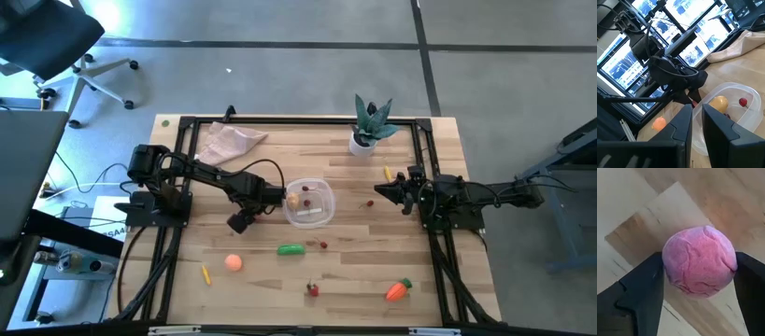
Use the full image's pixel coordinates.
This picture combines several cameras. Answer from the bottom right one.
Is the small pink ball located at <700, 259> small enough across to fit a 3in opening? yes
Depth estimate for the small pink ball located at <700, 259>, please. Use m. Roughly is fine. 0.09m
